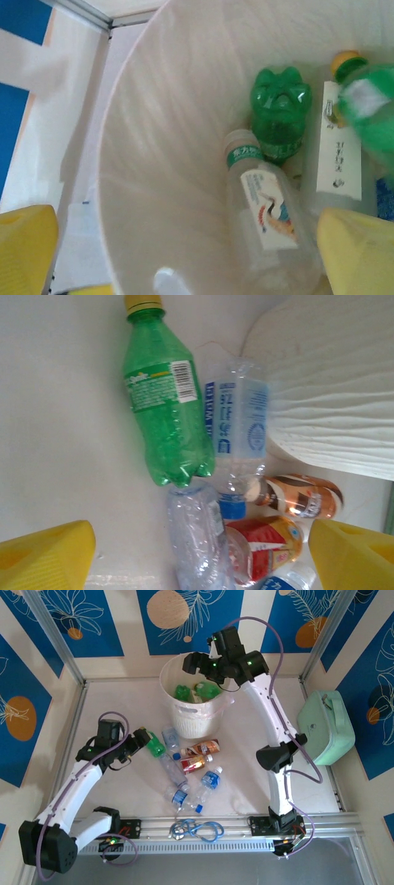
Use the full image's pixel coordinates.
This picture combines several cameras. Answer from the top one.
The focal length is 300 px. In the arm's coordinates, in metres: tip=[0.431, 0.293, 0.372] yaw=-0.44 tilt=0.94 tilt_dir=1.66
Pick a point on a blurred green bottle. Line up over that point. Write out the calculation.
Blurred green bottle: pixel (387, 115)
Spot straight below the gripper: (310, 213)
Error right in the picture ≈ 0.062 m
Error up in the picture ≈ 0.068 m
Picture right, in the arm's axes = (cos(yaw), sin(yaw)) = (cos(-0.44), sin(-0.44)) = (0.905, -0.426)
Picture up, in the arm's axes = (-sin(yaw), cos(yaw)) = (0.426, 0.905)
Move = error right × picture right + error up × picture up = 0.062 × (0.905, -0.426) + 0.068 × (0.426, 0.905) = (0.085, 0.035) m
Target = tip + move = (0.431, 0.293) + (0.085, 0.035) = (0.516, 0.328) m
Length of the move = √(0.085² + 0.035²) = 0.092 m
Lined up already (within 0.02 m)? 0.092 ≥ 0.02, so no
